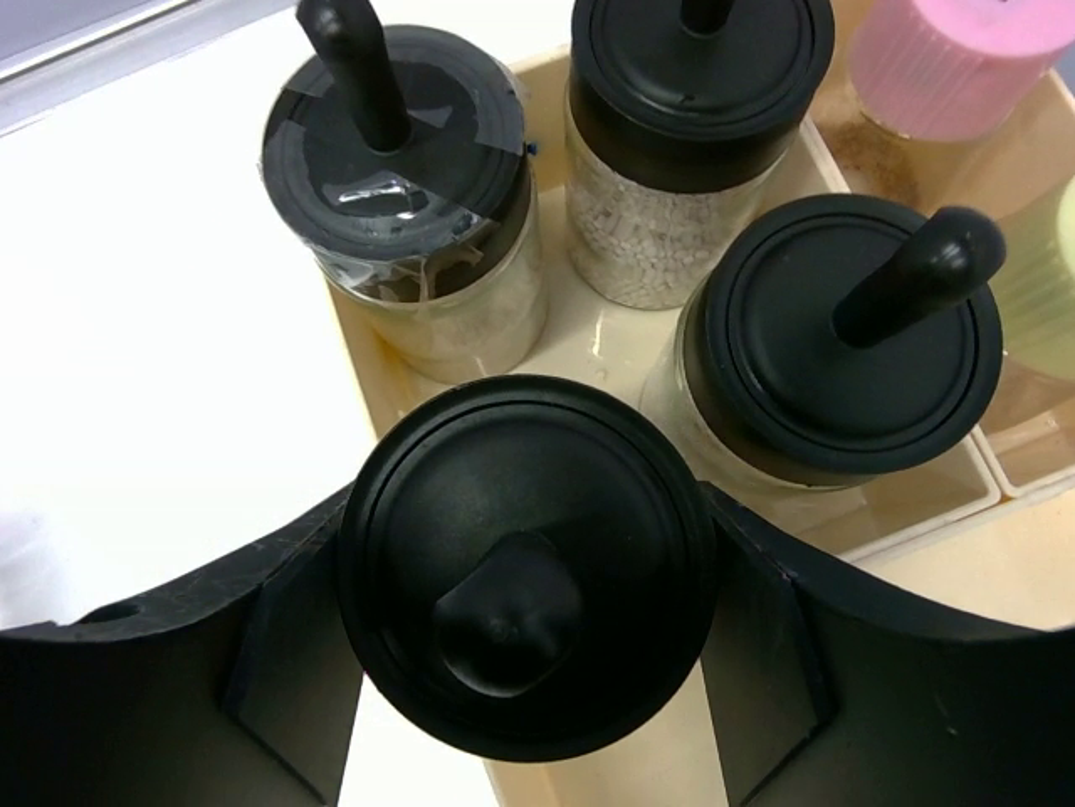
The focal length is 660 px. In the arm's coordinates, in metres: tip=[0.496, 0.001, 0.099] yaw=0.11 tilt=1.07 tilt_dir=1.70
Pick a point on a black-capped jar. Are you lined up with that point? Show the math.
Black-capped jar: pixel (524, 505)
Where the gripper would land if lowered straight down: (532, 493)
Error right in the picture ≈ 0.001 m
Error up in the picture ≈ -0.005 m
Picture right, in the arm's axes = (cos(yaw), sin(yaw)) = (cos(0.11), sin(0.11)) = (0.994, 0.110)
Picture up, in the arm's axes = (-sin(yaw), cos(yaw)) = (-0.110, 0.994)
Move = error right × picture right + error up × picture up = 0.001 × (0.994, 0.110) + (-0.005) × (-0.110, 0.994) = (0.002, -0.005) m
New position = tip + move = (0.496, 0.001) + (0.002, -0.005) = (0.498, -0.004) m
Distance to move = √(0.002² + (-0.005)²) = 0.005 m
Lined up (within 0.02 m)? 0.005 < 0.02, so yes
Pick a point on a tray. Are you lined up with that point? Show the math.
Tray: pixel (926, 515)
Where the gripper would land if lowered straight down: (532, 493)
Error right in the picture ≈ 0.103 m
Error up in the picture ≈ -0.003 m
Picture right, in the arm's axes = (cos(yaw), sin(yaw)) = (cos(0.11), sin(0.11)) = (0.994, 0.110)
Picture up, in the arm's axes = (-sin(yaw), cos(yaw)) = (-0.110, 0.994)
Move = error right × picture right + error up × picture up = 0.103 × (0.994, 0.110) + (-0.003) × (-0.110, 0.994) = (0.103, 0.008) m
New position = tip + move = (0.496, 0.001) + (0.103, 0.008) = (0.599, 0.009) m
Distance to move = √(0.103² + 0.008²) = 0.103 m
Lined up (within 0.02 m)? 0.103 ≥ 0.02, so no
